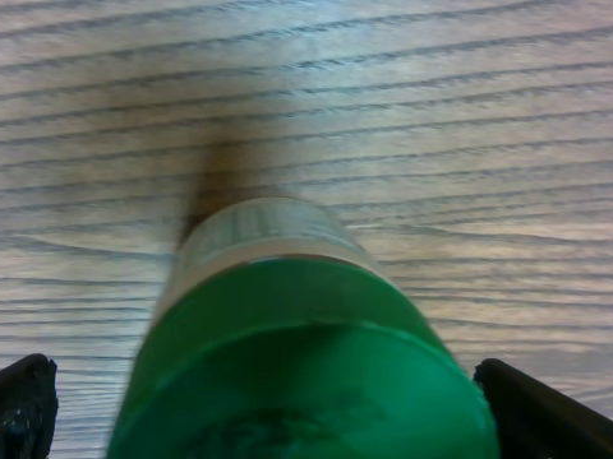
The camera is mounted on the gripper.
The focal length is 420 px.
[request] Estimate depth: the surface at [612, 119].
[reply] I'd estimate 15.0 centimetres.
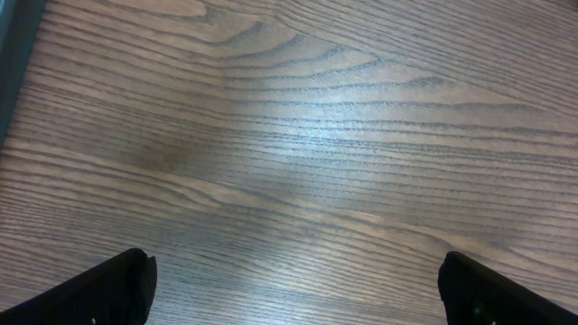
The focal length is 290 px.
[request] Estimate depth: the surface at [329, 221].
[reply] I'd estimate 23.1 centimetres.
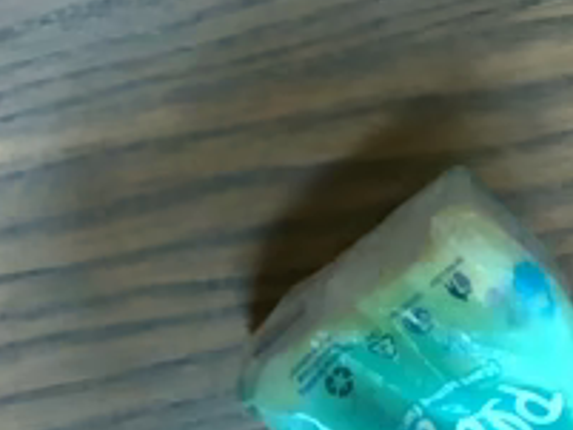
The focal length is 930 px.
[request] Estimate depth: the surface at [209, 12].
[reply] I'd estimate 15.7 centimetres.
